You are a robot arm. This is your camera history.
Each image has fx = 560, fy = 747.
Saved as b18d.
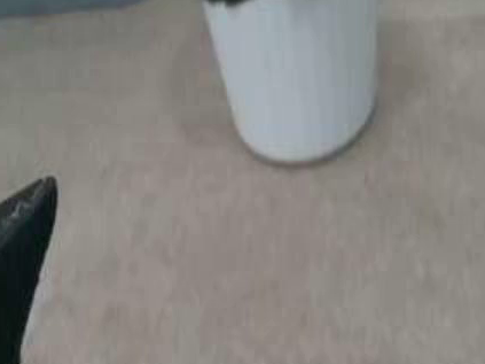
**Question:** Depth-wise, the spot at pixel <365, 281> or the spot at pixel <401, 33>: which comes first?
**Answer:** The spot at pixel <365, 281>.

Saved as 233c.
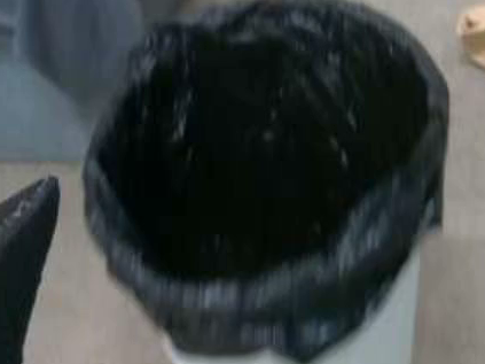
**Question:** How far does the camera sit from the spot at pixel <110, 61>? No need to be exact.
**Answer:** 751 millimetres.

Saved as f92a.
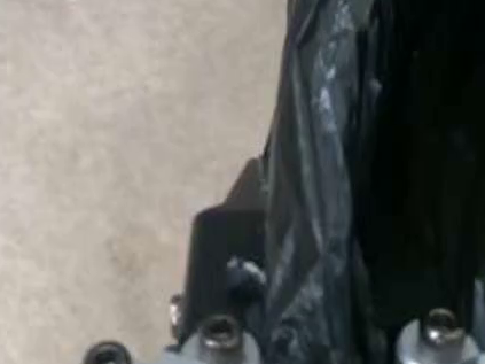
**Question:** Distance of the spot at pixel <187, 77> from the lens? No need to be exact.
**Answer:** 364 millimetres.

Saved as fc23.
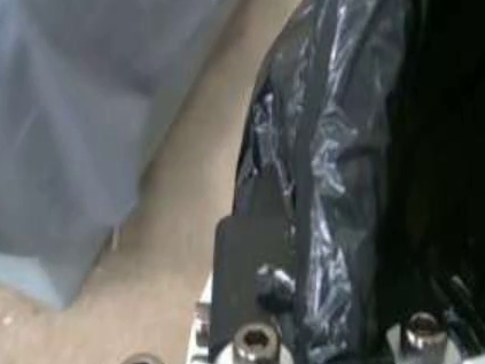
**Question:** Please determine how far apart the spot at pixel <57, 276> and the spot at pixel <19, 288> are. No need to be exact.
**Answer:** 61 millimetres.

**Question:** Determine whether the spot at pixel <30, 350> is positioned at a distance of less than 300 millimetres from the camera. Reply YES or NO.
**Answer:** NO.

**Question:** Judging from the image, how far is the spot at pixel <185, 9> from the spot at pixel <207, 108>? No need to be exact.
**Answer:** 161 millimetres.

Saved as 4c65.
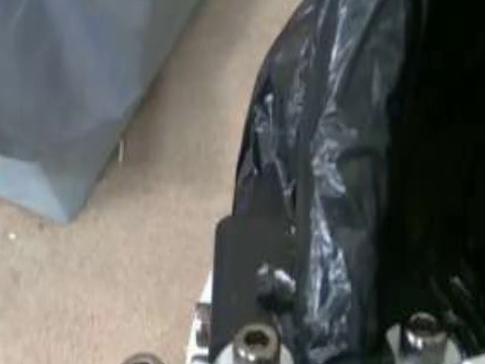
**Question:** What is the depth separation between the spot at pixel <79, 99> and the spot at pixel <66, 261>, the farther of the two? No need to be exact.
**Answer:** 111 millimetres.

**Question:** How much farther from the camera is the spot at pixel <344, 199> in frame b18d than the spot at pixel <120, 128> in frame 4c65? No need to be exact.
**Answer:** 110 millimetres.

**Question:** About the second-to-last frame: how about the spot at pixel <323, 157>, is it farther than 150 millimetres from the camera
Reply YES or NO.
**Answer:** NO.

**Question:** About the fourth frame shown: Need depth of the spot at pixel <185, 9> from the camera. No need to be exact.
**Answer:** 548 millimetres.

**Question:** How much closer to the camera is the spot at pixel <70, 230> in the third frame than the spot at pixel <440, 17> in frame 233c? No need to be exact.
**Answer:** 550 millimetres.

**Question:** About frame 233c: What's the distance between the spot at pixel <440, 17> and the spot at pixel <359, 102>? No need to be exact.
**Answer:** 485 millimetres.

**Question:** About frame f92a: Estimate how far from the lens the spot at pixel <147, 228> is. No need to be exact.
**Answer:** 328 millimetres.

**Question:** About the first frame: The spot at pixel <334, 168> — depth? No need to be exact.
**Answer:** 720 millimetres.

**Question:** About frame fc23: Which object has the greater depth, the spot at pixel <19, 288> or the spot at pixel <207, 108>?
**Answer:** The spot at pixel <207, 108>.

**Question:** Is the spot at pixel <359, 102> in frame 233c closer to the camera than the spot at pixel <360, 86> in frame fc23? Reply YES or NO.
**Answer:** NO.

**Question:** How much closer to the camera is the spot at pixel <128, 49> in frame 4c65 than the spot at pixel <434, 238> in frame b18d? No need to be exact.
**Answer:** 206 millimetres.

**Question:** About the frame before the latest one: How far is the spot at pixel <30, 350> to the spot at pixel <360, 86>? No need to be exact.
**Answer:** 521 millimetres.

